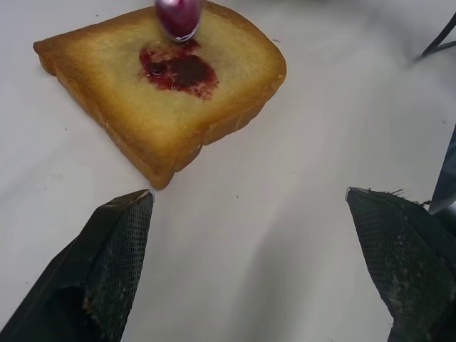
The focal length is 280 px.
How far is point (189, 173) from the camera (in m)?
0.160
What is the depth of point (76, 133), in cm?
15.8
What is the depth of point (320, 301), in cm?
14.0
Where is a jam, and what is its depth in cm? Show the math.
Pixel: (172, 67)
Edges: (147, 79), (211, 67)
Apparent size = √((211 - 147)² + (79 - 67)²) = 65 px
Real size ≈ 4.2 cm
Distance = focal length × real size / apparent size = 280 × 4.2 / 65 = 18.1 cm
